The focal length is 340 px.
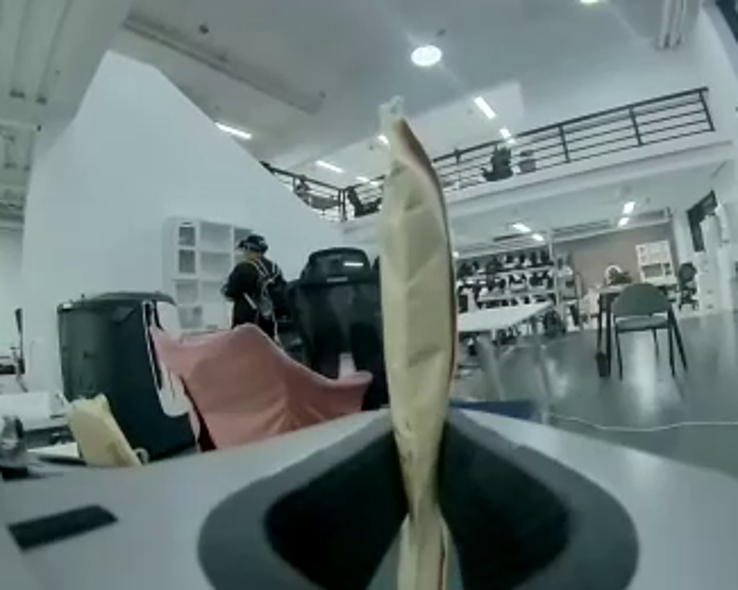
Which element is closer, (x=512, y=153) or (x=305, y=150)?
(x=512, y=153)

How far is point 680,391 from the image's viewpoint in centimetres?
173.7

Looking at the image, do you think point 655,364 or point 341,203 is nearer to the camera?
point 655,364

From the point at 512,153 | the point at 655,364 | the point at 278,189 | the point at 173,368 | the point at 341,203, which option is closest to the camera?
the point at 173,368

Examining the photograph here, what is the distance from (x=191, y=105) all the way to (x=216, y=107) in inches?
170.64

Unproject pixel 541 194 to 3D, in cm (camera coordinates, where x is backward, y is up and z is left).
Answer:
(-502.3, 164.7, -285.0)

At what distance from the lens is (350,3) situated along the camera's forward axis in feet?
14.569

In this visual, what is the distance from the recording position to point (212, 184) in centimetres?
370.1

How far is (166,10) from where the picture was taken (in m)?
4.356

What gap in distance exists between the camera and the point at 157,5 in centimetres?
424.0

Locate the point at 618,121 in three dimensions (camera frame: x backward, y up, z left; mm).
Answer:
(-4171, 2766, -4020)

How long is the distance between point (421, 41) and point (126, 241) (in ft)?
18.625

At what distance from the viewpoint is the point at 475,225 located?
6407 mm

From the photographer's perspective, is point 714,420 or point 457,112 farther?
point 457,112

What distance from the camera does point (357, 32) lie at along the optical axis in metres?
5.061

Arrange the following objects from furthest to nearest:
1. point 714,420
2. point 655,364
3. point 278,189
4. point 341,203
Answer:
1. point 341,203
2. point 278,189
3. point 655,364
4. point 714,420

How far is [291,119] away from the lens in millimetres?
7454

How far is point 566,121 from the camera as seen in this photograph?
4.781 metres

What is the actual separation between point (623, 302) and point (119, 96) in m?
4.981

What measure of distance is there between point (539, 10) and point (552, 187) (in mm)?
3156

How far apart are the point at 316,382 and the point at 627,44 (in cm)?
731.4

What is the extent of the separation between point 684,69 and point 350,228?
686.0cm

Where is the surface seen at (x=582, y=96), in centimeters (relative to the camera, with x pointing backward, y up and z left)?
(-454.4, 339.8, -363.6)
